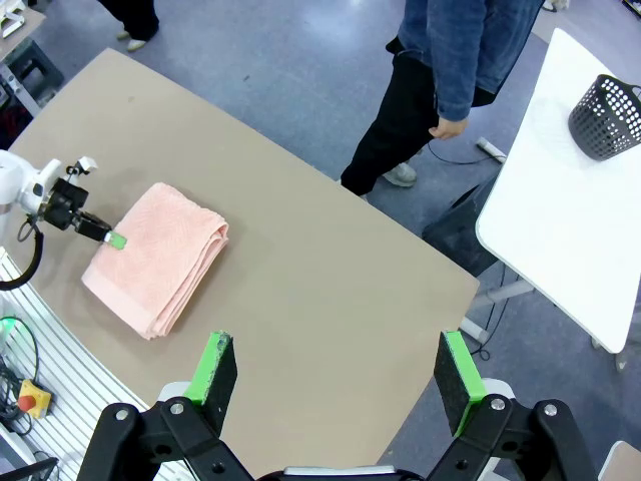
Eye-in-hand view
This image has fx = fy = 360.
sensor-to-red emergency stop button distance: 593 mm
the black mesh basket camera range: 768 mm
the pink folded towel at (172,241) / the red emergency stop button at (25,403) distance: 572 mm
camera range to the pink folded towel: 639 mm
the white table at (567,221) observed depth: 829 mm
